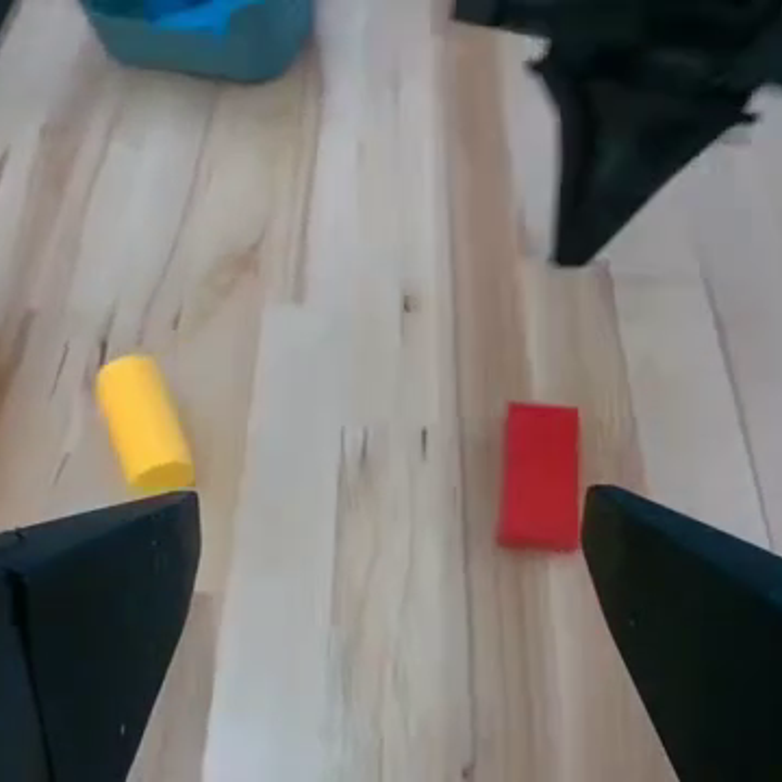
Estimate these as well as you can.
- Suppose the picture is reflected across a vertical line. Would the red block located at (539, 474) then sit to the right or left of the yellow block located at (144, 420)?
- Left
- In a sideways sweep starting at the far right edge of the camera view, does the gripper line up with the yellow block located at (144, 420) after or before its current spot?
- After
